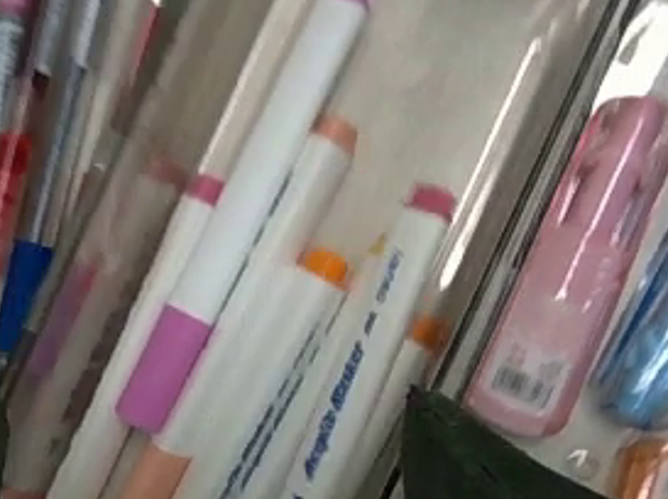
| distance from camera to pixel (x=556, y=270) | 23.3 cm |
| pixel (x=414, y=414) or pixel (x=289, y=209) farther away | pixel (x=289, y=209) |
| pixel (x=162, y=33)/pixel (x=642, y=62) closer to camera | pixel (x=162, y=33) |
